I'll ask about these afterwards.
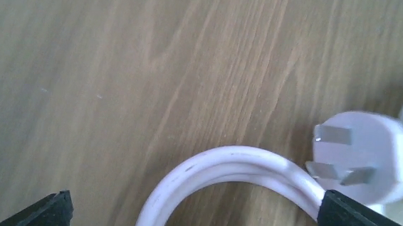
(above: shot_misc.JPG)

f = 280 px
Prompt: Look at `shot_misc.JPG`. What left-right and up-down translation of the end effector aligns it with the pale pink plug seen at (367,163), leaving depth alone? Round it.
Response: 6cm to the right, 1cm up

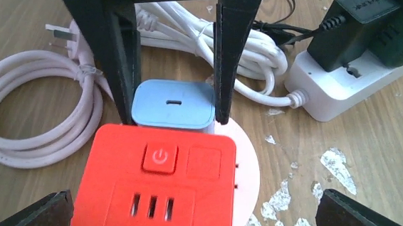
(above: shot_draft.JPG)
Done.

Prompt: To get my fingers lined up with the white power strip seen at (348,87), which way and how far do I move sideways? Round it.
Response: 11cm to the right

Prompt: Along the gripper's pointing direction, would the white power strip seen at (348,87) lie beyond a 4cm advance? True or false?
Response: true

